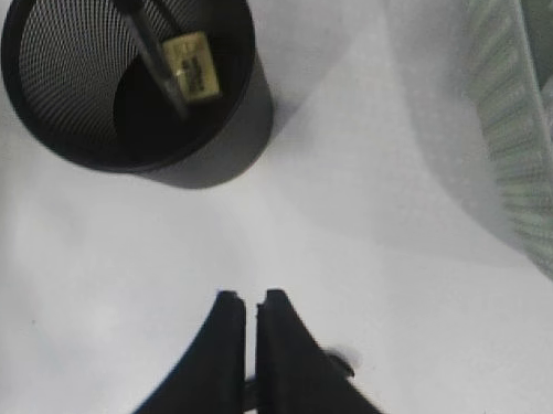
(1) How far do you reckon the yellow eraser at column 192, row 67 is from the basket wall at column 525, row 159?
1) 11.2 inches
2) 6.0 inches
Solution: 2
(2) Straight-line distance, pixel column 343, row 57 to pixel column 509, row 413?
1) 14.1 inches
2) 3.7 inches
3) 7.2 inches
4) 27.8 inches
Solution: 3
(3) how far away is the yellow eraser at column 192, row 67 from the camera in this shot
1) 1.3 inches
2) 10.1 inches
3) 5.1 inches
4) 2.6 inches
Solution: 2
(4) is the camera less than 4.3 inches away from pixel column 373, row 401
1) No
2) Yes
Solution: 1
